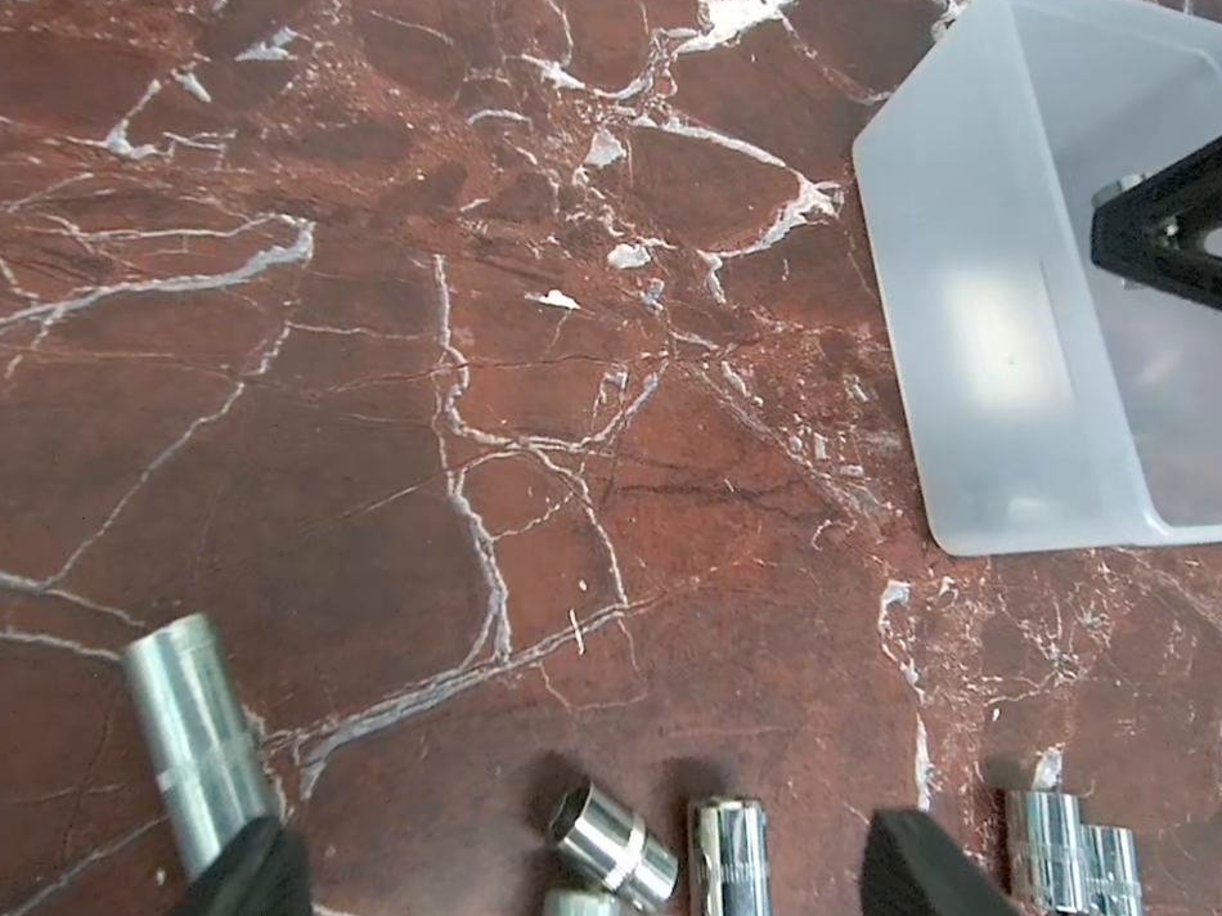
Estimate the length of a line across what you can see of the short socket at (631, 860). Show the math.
True size ≈ 2.9 cm
Edges: (558, 808), (673, 890)
Apparent size = sqrt((673 - 558)^2 + (890 - 808)^2) = 141 px
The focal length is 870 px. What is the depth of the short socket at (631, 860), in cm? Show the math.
Depth = focal length * true size / apparent size = 870 * 2.9 / 141 = 17.9 cm
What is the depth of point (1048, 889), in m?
0.22
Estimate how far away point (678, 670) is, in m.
0.21
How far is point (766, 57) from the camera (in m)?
0.29
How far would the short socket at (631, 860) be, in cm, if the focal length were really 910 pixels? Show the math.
Depth = focal length * true size / apparent size = 910 * 2.9 / 141 = 18.7 cm
